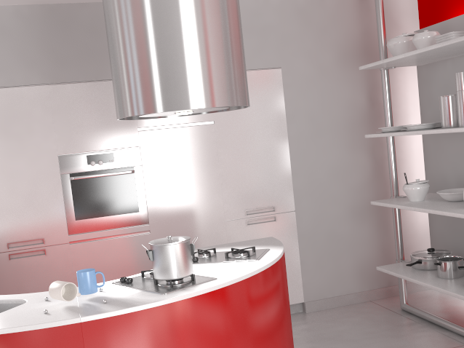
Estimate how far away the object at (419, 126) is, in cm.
439.1
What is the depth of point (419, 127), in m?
4.38
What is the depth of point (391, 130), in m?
4.75
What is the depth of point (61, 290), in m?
2.70
